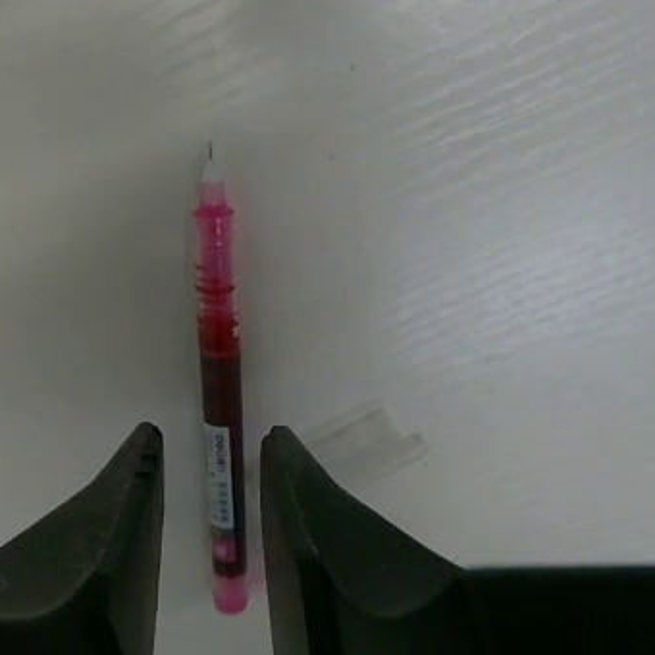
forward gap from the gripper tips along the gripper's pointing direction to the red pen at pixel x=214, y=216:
4.5 centimeters
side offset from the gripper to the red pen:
right by 0.1 centimeters
